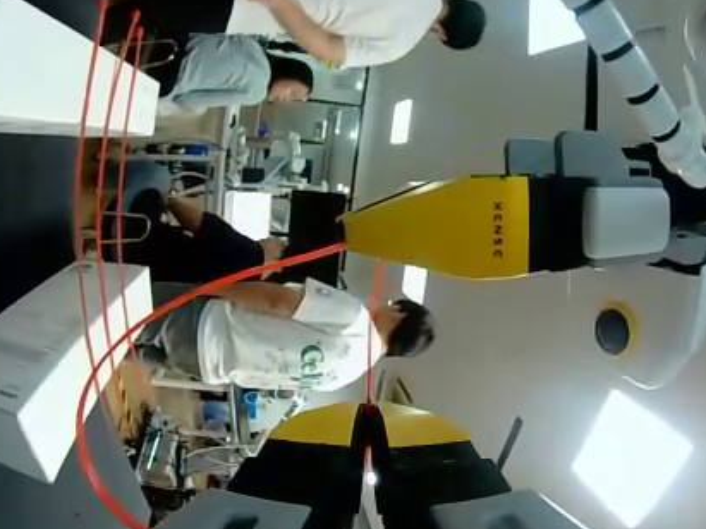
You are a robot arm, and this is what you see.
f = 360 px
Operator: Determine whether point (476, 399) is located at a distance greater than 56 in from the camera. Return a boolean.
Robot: True
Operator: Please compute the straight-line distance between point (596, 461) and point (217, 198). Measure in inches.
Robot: Approx. 93.7 in.
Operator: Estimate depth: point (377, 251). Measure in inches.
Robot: Approx. 3.7 in.
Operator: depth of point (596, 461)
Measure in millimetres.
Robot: Approx. 1352 mm.
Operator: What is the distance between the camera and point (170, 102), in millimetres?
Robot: Approx. 1121 mm.
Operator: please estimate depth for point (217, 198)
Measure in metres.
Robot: Approx. 1.704 m.
